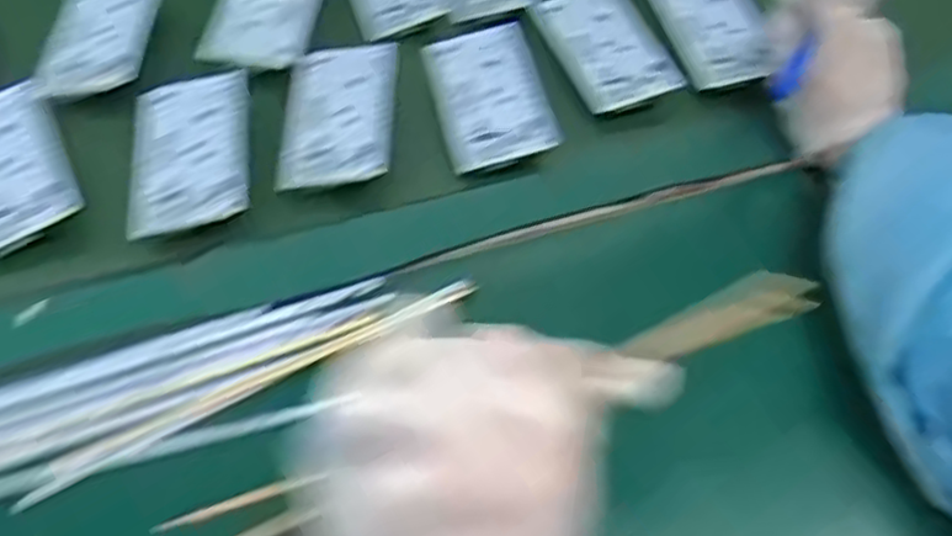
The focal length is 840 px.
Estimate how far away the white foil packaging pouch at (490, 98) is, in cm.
52.0
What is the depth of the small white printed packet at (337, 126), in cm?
50.8
